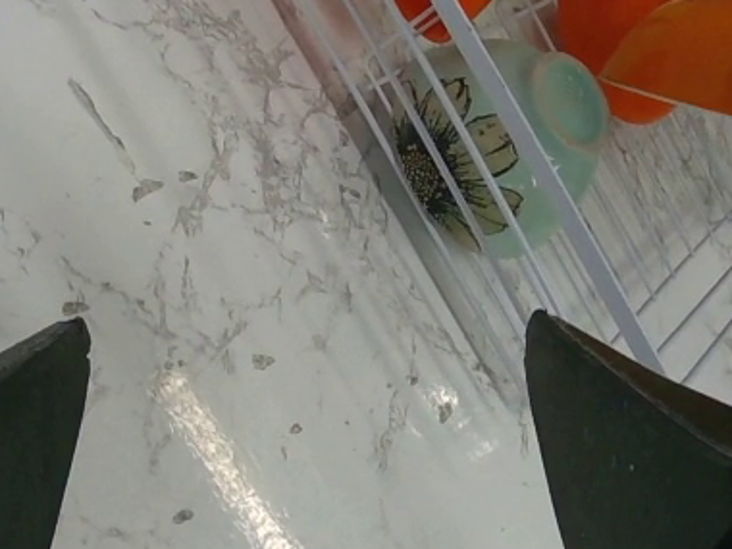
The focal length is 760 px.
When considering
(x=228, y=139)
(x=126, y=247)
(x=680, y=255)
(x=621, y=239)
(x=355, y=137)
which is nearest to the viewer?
(x=126, y=247)

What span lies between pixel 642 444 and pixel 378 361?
27.6cm

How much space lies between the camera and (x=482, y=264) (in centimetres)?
42.7

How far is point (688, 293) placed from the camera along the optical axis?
52.7cm

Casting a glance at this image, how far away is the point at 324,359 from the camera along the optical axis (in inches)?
14.03

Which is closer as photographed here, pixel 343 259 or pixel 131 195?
pixel 131 195

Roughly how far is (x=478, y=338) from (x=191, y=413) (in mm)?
167

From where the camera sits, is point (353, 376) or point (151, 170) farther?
point (353, 376)

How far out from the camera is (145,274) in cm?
31.6

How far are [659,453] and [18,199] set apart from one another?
27.1cm

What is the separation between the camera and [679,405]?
0.101m

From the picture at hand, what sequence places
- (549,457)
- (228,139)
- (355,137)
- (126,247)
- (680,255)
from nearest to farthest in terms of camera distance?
1. (549,457)
2. (126,247)
3. (228,139)
4. (355,137)
5. (680,255)

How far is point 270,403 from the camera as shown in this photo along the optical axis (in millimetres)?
336

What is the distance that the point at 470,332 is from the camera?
410 millimetres

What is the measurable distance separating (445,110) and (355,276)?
91 mm

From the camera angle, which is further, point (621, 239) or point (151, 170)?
point (621, 239)

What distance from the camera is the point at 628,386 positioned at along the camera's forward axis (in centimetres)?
10.6

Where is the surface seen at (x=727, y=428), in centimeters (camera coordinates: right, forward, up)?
(4.3, 9.3, -1.8)

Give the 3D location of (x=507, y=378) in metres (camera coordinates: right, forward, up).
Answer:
(0.076, 0.418, -0.056)

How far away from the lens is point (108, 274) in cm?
30.7

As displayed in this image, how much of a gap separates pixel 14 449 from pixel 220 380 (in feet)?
0.709

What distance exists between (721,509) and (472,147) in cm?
25.6

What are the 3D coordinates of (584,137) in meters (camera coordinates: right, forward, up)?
(0.102, 0.360, 0.065)
